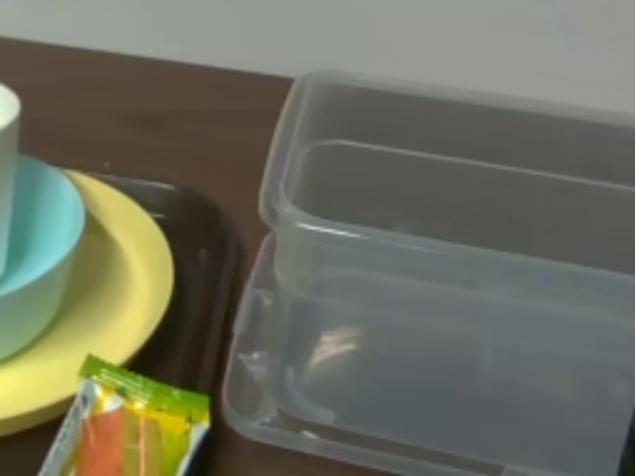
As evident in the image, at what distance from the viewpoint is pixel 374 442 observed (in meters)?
0.317

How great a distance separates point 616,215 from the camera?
15.17 inches

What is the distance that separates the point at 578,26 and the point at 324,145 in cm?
29.7

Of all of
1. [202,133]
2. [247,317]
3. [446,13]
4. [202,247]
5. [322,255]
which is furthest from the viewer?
[446,13]

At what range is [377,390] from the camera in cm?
30.9

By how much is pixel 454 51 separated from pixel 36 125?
11.67 inches

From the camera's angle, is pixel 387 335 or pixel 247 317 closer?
pixel 387 335

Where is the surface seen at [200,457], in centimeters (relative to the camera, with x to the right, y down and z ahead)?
(-4.3, 8.0, 29.8)

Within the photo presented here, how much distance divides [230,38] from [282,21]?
41 millimetres

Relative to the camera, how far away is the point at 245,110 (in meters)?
0.549

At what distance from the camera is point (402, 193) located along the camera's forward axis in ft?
1.263

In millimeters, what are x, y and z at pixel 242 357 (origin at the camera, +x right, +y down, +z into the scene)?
(-32, 49, 339)

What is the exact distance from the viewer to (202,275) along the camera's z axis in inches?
15.33

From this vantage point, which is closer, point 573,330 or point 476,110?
point 573,330

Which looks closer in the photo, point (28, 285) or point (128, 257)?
point (28, 285)

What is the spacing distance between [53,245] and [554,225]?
0.745 feet

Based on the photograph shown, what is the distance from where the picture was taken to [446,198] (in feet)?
1.262

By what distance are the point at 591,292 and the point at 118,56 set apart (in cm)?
43.3

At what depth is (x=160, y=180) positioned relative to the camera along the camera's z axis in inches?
18.06

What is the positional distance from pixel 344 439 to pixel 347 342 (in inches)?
1.76

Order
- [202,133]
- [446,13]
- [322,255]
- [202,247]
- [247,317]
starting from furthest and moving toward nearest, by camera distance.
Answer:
[446,13] > [202,133] > [202,247] > [247,317] > [322,255]

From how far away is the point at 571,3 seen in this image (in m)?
0.565

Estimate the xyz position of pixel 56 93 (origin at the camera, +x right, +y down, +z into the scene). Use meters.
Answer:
(-0.179, -0.099, 0.531)
